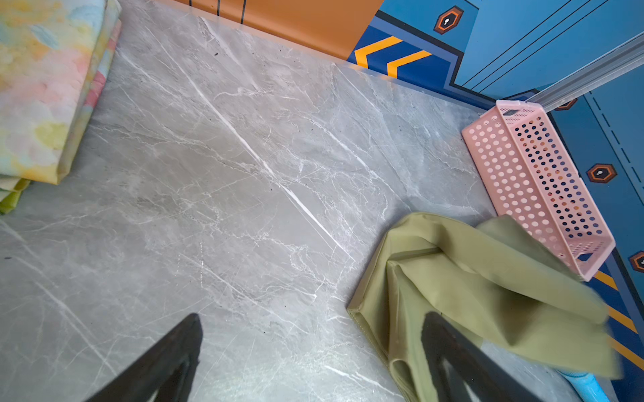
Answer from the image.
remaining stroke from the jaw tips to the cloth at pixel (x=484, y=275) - 17.2 centimetres.
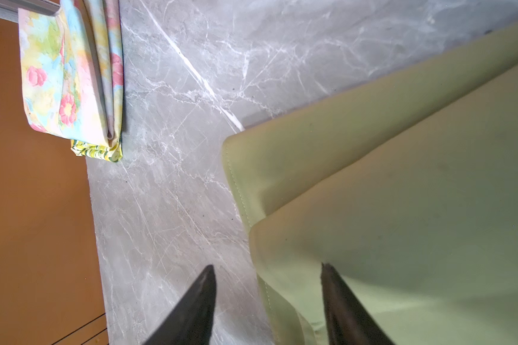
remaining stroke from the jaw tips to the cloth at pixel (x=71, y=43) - 22.9 centimetres.
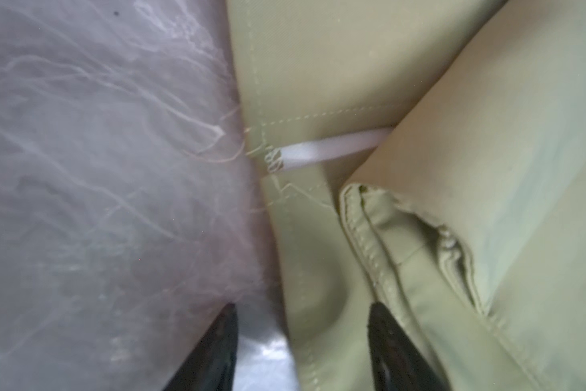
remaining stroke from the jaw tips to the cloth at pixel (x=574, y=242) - 3.1 centimetres.
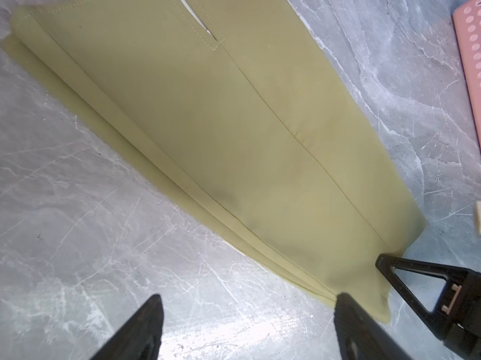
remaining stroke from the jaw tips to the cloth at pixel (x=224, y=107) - 17.1 centimetres.
